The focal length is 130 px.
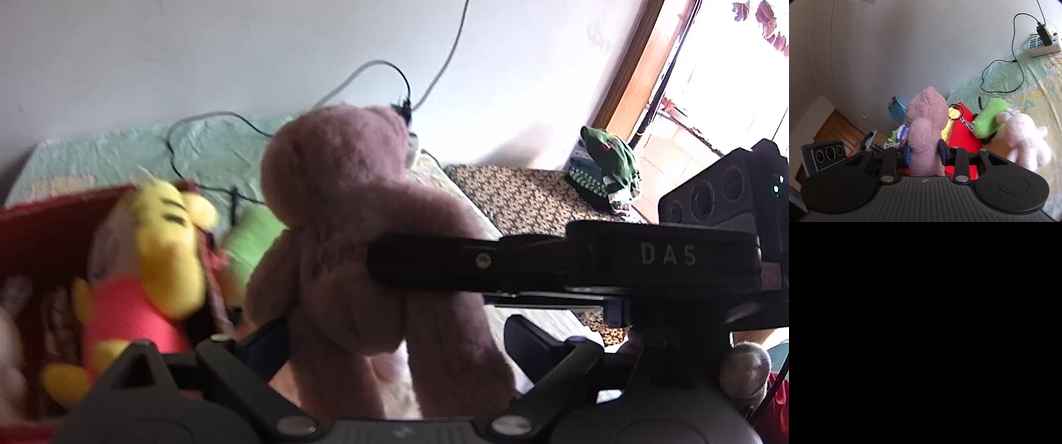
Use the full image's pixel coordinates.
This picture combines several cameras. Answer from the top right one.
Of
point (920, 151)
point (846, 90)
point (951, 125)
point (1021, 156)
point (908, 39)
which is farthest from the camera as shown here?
point (846, 90)

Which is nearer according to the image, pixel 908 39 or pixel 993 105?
pixel 993 105

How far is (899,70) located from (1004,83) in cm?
69.3

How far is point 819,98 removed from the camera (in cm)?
216.8

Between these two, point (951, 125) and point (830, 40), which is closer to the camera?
point (951, 125)

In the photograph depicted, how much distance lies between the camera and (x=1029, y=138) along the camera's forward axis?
0.179 m

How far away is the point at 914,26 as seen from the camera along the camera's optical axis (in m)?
0.583

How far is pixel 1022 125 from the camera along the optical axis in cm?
19.2

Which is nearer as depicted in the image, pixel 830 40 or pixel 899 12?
pixel 899 12

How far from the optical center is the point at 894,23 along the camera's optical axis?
23.76 inches

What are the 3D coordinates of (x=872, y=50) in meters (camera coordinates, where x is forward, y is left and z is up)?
(0.812, 0.393, 0.443)

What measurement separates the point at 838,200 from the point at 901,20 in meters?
0.773

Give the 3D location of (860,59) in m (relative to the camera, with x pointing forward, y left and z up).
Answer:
(0.921, 0.550, 0.438)

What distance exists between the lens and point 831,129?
2.162 metres

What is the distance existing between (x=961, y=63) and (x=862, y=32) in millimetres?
723

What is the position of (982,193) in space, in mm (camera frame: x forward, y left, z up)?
(44, -25, -37)

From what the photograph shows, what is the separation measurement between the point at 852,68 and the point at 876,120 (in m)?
0.847

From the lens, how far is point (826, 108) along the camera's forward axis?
7.242 feet

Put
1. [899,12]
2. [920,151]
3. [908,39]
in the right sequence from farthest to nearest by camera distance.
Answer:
[908,39], [899,12], [920,151]

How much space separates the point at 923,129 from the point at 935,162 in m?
0.033

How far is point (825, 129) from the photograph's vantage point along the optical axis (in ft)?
6.799

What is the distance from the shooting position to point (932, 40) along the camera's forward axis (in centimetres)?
61.6

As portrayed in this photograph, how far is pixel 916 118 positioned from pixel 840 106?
8.134 feet
